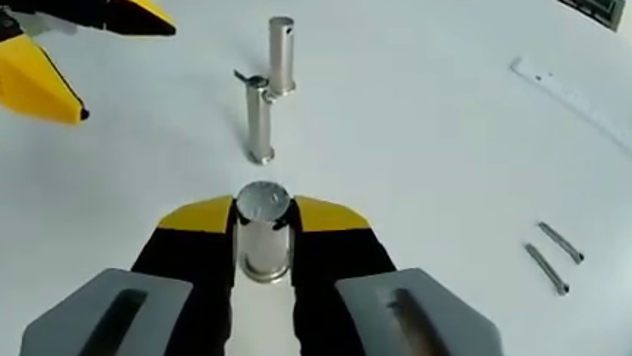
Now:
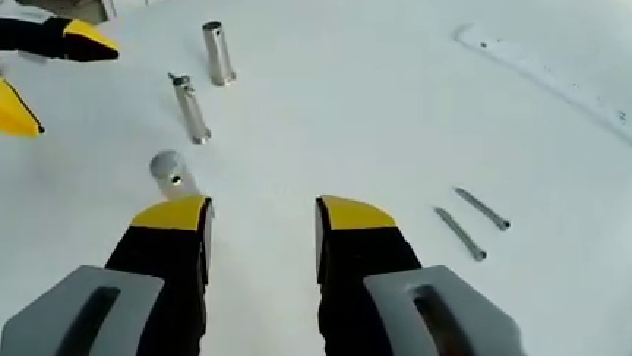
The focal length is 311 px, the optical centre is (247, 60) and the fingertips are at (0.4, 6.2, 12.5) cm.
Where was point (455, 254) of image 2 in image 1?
[541, 289]
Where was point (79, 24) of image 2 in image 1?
out of view
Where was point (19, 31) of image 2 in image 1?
out of view
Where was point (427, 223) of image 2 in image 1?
[516, 258]
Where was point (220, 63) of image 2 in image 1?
[282, 69]
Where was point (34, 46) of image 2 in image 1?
[63, 9]
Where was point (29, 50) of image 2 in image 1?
[56, 14]
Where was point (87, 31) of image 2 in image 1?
out of view
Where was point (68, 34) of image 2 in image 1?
out of view
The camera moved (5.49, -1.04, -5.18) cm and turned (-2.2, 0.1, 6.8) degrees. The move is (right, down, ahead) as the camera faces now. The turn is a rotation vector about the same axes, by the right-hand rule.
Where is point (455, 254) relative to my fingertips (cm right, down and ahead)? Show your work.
Match in image 1: (541, 289)
Lens distortion: too large to triangulate
Depth ≈ 13.1 cm
Right of the camera ≈ 12.8 cm
Down from the camera ≈ 12.0 cm
Offset = (right, down, depth) − fingertips = (12.8, 12.0, 13.1) − (0.4, 6.2, 12.5) = (12.4, 5.8, 0.6) cm
Between the fingers? no
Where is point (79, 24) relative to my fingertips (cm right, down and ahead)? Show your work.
Match in image 1: out of view, so can't triangulate
Depth ≈ 21.4 cm
Right of the camera ≈ -13.0 cm
Down from the camera ≈ -2.8 cm
Offset = (right, down, depth) − fingertips = (-13.0, -2.8, 21.4) − (0.4, 6.2, 12.5) = (-13.4, -9.0, 8.9) cm
Between the fingers? no
